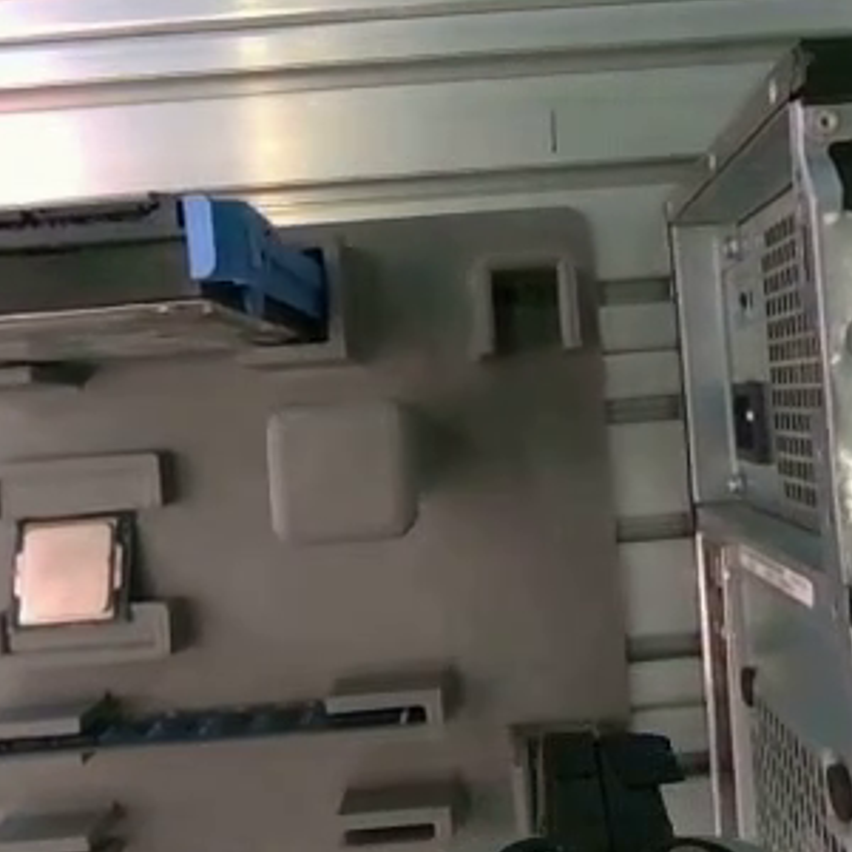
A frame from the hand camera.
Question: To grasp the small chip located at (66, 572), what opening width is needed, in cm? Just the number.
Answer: 3.4

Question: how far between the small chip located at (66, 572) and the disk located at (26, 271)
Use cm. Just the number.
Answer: 16.5

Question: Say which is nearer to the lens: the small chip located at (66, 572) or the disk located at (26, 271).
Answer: disk

